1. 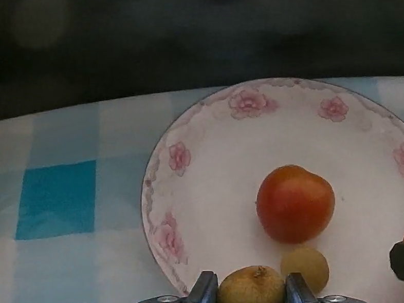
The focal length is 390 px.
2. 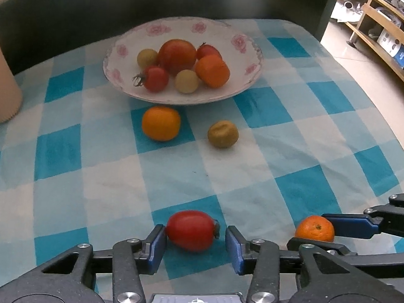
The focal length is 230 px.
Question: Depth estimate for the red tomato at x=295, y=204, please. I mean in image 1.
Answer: 196 mm

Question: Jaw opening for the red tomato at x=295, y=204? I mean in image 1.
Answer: 41 mm

